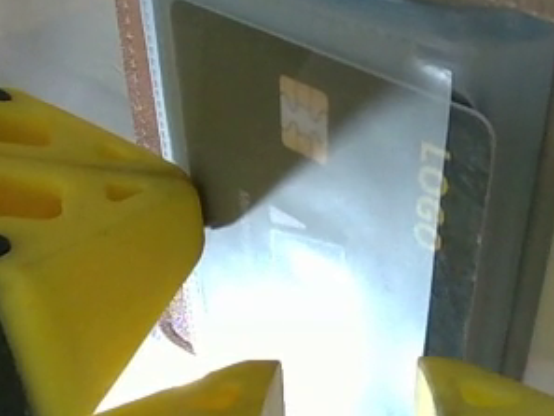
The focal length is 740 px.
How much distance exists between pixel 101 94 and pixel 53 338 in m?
0.08

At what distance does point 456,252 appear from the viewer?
90mm

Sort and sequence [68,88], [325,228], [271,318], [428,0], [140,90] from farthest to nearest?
1. [68,88]
2. [140,90]
3. [271,318]
4. [325,228]
5. [428,0]

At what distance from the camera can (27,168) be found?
0.366ft

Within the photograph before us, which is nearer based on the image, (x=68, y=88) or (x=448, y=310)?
(x=448, y=310)

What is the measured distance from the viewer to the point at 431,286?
96 mm

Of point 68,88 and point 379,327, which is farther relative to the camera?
point 68,88

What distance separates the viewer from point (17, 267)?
0.308 ft

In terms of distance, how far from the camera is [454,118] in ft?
0.26

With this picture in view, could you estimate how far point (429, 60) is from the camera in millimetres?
79

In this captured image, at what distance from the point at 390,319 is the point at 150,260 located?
3.8 centimetres

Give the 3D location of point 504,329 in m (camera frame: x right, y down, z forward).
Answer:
(0.030, 0.016, 0.098)

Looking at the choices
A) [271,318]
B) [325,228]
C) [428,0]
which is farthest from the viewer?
[271,318]

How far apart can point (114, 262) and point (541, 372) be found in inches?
2.43

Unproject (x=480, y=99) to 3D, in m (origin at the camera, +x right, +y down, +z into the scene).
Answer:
(0.022, -0.012, 0.077)

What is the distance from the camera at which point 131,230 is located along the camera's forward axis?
4.31 inches

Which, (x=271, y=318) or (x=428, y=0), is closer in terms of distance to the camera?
(x=428, y=0)

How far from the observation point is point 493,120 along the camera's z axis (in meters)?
0.08

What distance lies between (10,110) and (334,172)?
0.199 ft

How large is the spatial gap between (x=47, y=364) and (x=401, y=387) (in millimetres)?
50

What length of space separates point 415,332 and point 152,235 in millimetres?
42

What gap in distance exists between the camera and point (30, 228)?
0.10 metres

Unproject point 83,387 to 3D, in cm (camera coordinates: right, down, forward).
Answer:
(-2.7, 2.5, 11.0)
